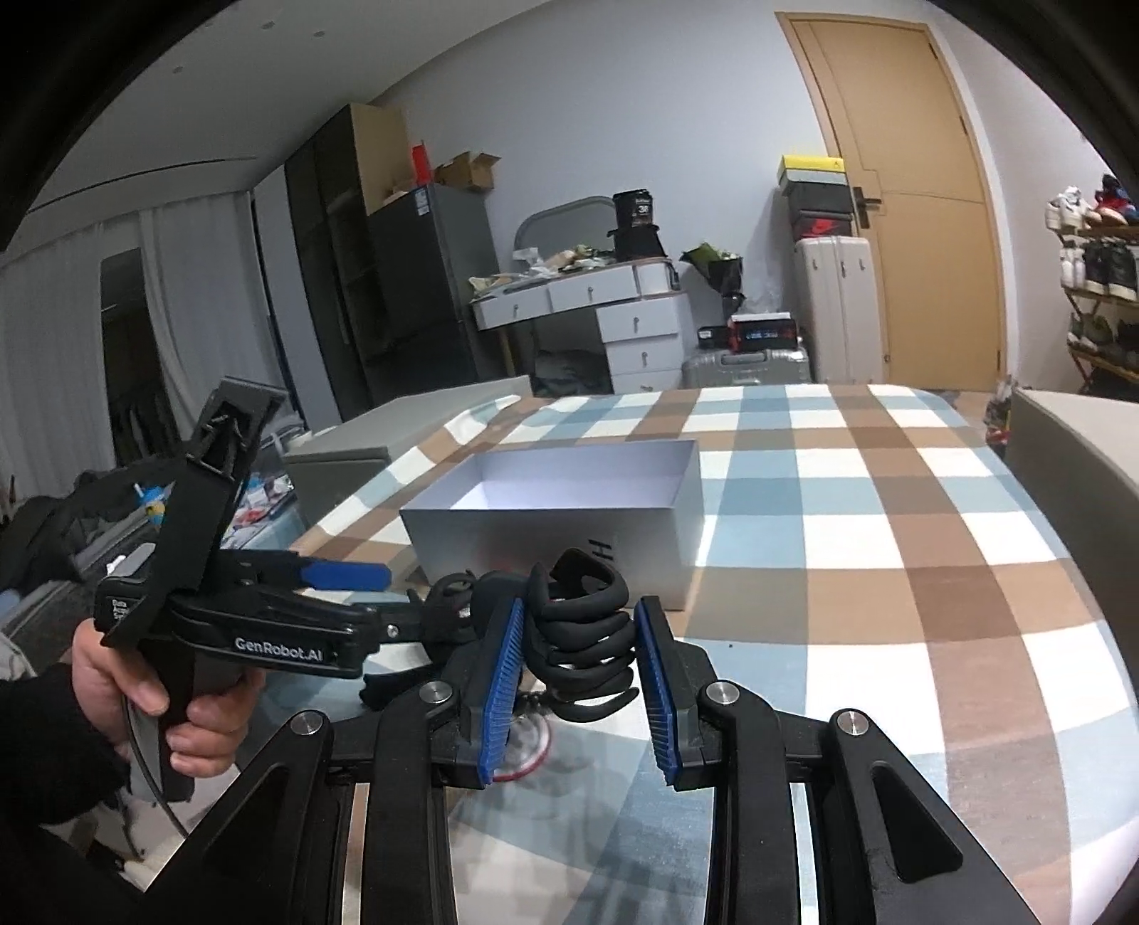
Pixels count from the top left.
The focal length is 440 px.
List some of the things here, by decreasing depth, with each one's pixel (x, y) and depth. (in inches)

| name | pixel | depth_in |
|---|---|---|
| cardboard box | [468, 171] | 73.4 |
| dark gray refrigerator | [428, 242] | 71.3 |
| silver suitcase | [716, 368] | 57.0 |
| white suitcase | [840, 316] | 52.6 |
| yellow shoe box | [788, 161] | 46.9 |
| silver box | [324, 469] | 26.0 |
| silver box | [695, 501] | 10.4 |

